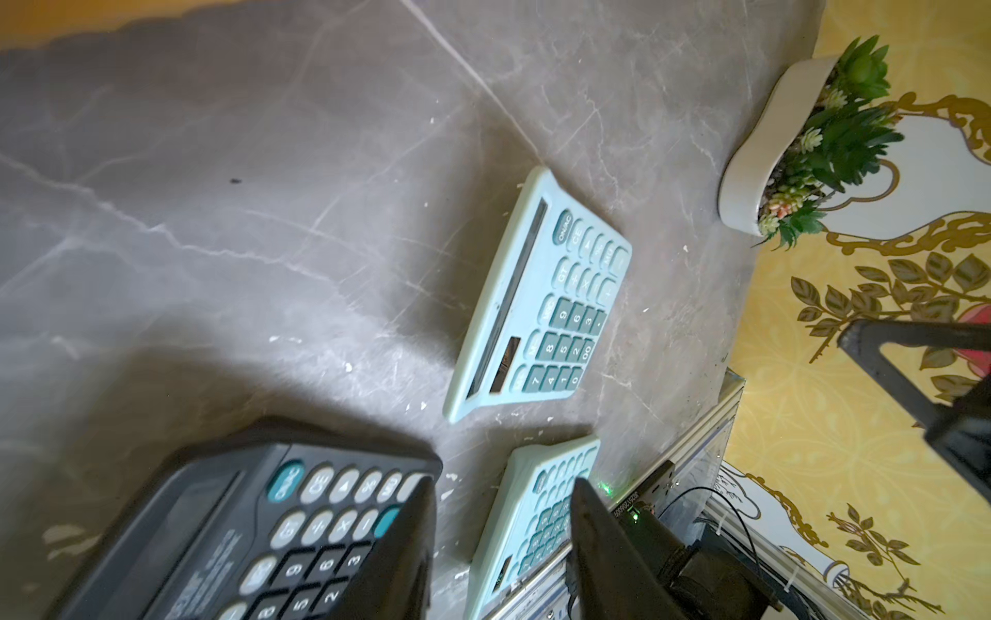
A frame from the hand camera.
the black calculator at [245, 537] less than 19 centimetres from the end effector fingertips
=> Yep.
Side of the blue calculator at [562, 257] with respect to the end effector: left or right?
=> Right.
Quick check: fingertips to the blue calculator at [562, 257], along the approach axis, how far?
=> Approximately 0.13 metres.
